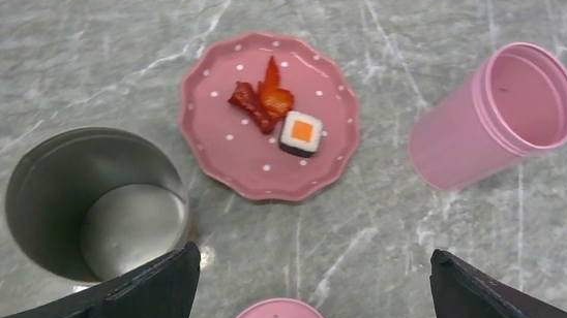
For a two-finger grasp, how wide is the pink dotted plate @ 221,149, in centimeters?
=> 19.3cm
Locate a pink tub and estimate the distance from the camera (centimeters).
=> 456,149, 42.1cm
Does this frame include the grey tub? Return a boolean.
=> true
